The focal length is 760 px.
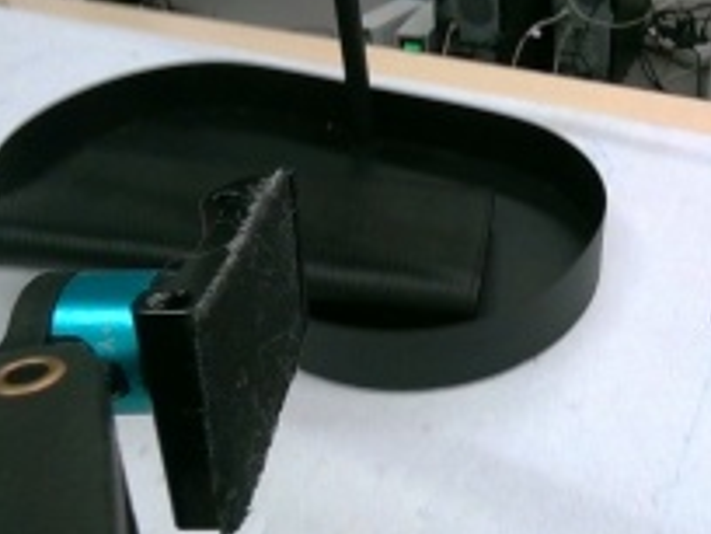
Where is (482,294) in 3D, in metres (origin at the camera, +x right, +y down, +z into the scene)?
(0.051, 0.011, 0.297)

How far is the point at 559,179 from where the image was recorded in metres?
0.334

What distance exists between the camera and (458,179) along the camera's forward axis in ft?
1.183

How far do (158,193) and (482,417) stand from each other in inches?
6.04

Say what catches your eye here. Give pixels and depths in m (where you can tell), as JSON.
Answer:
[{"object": "tray", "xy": [447, 354], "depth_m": 0.250}, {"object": "wallet", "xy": [413, 242]}]

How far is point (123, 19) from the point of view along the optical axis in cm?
64.7

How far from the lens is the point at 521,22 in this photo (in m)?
1.631

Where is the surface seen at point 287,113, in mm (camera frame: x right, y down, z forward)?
(-36, -84, 422)

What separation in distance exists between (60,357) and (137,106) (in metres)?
0.388

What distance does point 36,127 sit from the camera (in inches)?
16.00

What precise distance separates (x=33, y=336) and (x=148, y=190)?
0.759 ft

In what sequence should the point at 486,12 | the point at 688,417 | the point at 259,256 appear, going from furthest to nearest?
1. the point at 486,12
2. the point at 688,417
3. the point at 259,256

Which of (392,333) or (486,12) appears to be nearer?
(392,333)

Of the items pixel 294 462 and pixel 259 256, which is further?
pixel 294 462

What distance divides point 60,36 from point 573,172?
1.411ft

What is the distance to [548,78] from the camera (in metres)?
0.475

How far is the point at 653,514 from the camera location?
8.38 inches

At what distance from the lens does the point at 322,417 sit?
0.860 ft
